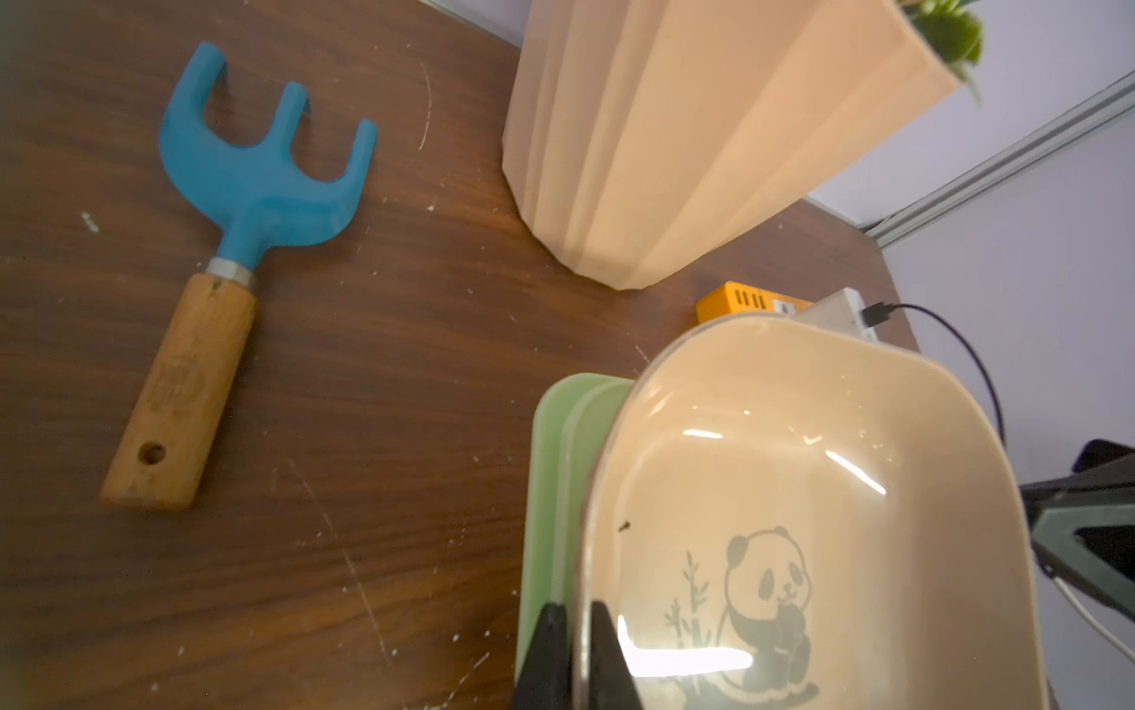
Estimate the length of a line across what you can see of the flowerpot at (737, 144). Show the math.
True size ≈ 20.0 cm
Edge pixels: (503, 144), (876, 144)
Size in the image = 876 − 503 = 373 px
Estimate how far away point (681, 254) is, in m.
0.243
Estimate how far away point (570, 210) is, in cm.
22.9
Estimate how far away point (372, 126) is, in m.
0.206
